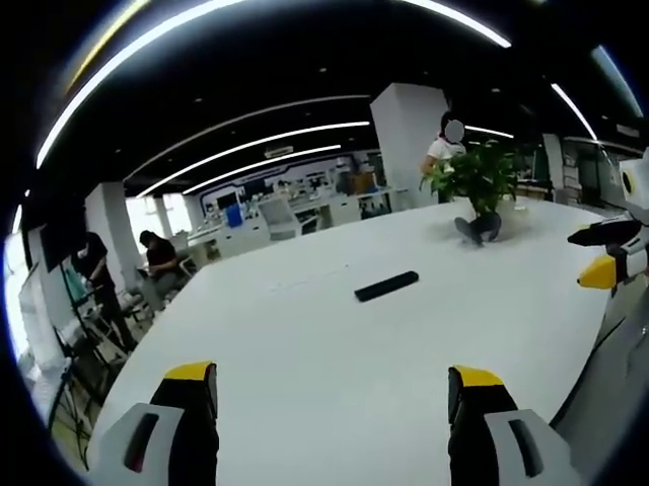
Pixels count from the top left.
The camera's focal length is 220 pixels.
Find the distance between pixel column 455, row 287 and the camera. about 40 cm
is pixel column 436, row 347 more distant from the lens than pixel column 358, row 399
Yes or no? yes
Is distance camera to pixel column 381, row 188 smaller than 100 cm? Yes or no? no
Need to know if pixel column 427, row 380 is further from the camera than pixel column 287, row 142. Yes or no? no
